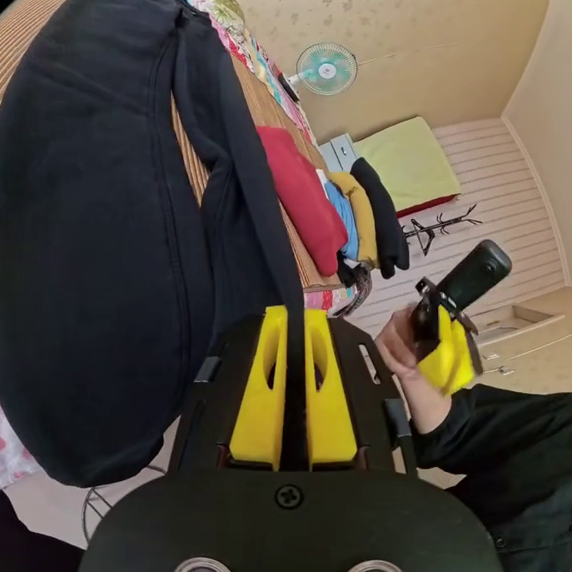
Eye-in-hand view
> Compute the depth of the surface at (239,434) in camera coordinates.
0.06 m
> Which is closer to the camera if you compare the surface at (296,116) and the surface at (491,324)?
the surface at (296,116)
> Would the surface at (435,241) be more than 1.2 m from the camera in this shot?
yes
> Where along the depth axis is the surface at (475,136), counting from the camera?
2.07 m
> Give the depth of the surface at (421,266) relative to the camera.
2.54 m
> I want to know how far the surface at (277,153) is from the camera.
0.53 m
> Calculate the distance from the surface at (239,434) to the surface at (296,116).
1.62 m
